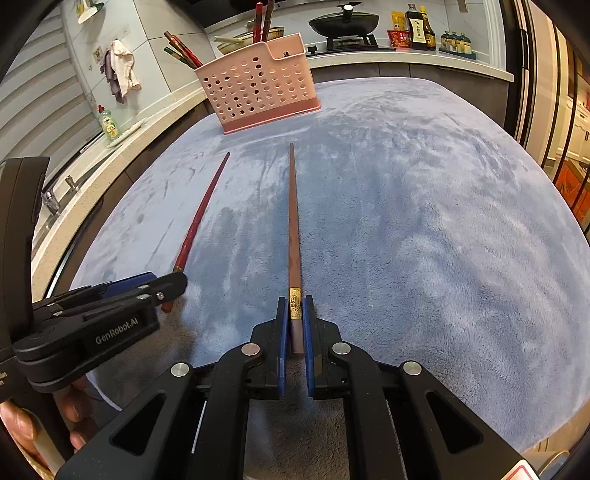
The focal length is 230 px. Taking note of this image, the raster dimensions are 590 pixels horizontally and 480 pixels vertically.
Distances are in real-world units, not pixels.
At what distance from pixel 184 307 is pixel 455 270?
18.6 centimetres

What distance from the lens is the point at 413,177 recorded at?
0.17 metres

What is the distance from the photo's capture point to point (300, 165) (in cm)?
22.6

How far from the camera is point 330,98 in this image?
0.37 metres

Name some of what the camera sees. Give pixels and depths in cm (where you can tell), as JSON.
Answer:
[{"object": "holder", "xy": [257, 85], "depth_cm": 29.8}, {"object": "black pan", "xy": [345, 22]}, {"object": "red chopstick", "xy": [197, 219], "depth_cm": 21.5}, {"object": "brown chopstick", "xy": [294, 229], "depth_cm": 16.6}]

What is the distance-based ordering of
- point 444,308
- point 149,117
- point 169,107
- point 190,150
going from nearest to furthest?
point 444,308 → point 190,150 → point 169,107 → point 149,117

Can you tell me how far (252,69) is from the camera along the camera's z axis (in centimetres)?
27.4

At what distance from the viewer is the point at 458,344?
8.9 centimetres

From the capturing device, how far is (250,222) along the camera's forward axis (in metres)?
0.19

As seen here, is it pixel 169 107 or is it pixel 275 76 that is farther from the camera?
pixel 169 107

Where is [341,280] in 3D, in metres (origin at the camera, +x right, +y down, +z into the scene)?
(0.027, 0.019, 0.134)

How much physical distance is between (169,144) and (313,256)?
2.184 feet

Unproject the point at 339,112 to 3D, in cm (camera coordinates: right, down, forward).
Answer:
(6.5, -20.7, 30.2)

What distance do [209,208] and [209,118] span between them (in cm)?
47.3

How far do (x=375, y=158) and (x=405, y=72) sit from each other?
0.74 meters

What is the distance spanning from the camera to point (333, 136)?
24.9 cm

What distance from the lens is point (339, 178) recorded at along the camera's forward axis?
0.19 m

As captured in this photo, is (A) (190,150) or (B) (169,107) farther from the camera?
(B) (169,107)
